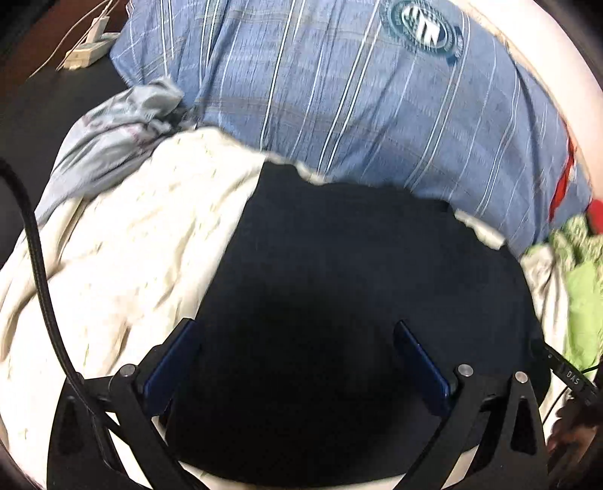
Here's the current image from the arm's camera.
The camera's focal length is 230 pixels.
Query: If you stretched a string from the spot at <170, 254> straight to the spot at <107, 172>, how long would it be? Tell me briefly.
Result: About 135 mm, straight-line.
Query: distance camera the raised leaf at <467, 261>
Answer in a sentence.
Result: No raised leaf in view, so I can't say.
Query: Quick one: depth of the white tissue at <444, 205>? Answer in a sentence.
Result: I can't tell, because I don't see any white tissue.
Query: Where in the image can you see a cream sheet?
Result: <132, 245>
Query: If I'm looking through this camera, how far away is the blue striped shirt at <358, 105>? Tell me briefly.
Result: 267 mm from the camera.
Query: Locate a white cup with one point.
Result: I can't find the white cup in this picture.
Query: From this vantage point, how far off is the spot at <159, 159>? Answer in a sentence.
Result: I'd say 234 mm.
